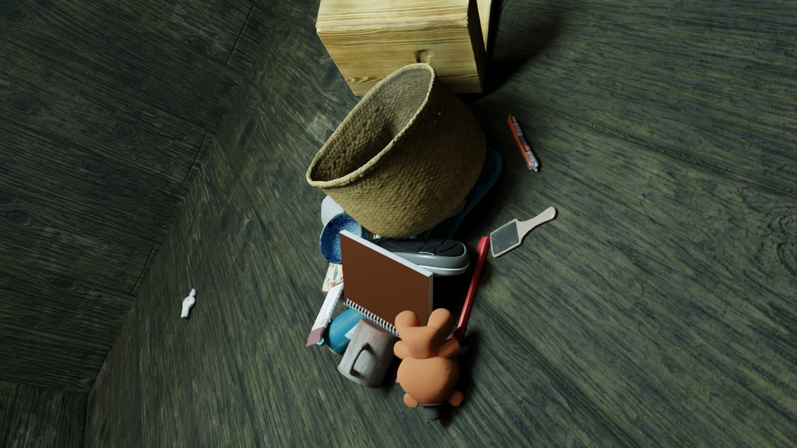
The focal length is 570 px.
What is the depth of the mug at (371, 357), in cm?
106.6
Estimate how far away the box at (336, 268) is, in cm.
131.3
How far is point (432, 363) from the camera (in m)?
0.870
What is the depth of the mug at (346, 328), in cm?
117.7
